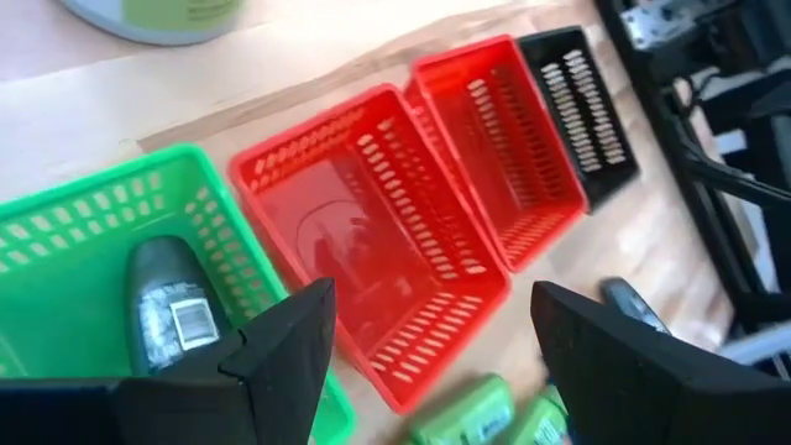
Which direction, left or right, aligns the end effector with the green basket at <85, 241>?
Options: right | left
left
Which direction, left or right, aligns the end effector with the black basket at <581, 105>?
Options: right | left
right
What depth would a depth sensor at the camera report for the black basket at <581, 105>?
Options: 40cm | 86cm
40cm
Checking: how far is the green basket at <85, 241> from my camera right now?
Options: 38cm | 18cm
18cm
how far up or down should you move the gripper, in its own frame, to line up on the black basket at <581, 105>?
Options: up: 3cm | down: 3cm
up: 3cm
